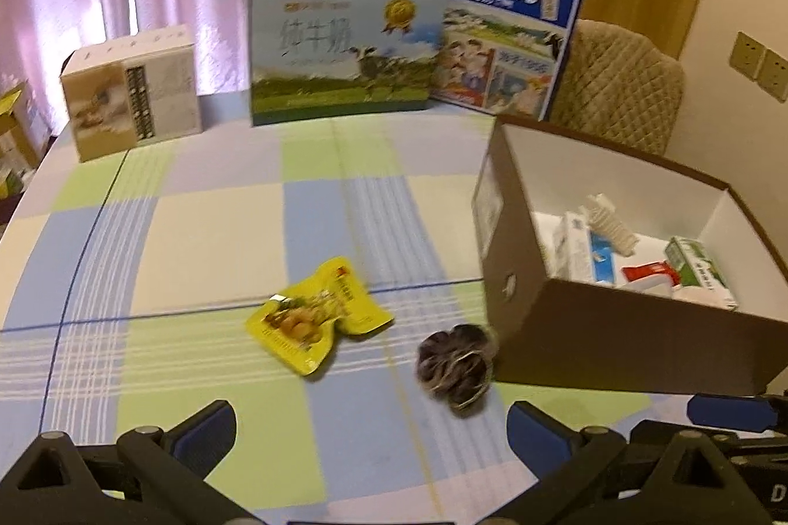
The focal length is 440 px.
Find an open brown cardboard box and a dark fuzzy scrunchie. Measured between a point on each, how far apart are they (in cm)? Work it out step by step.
Open brown cardboard box: at (645, 337), depth ≈ 27.6 cm
Dark fuzzy scrunchie: at (456, 366), depth ≈ 29.4 cm
Gap across the image ≈ 14.5 cm
Depth gap = 29.4 − 27.6 = 1.8 cm
Total distance = √(gap across the image² + depth gap²) = √(14.5² + 1.8²) = 14.6 cm
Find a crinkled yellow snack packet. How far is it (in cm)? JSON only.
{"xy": [319, 317], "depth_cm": 34.0}
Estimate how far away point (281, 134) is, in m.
0.547
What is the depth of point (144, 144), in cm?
50.7
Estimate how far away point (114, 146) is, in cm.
48.5
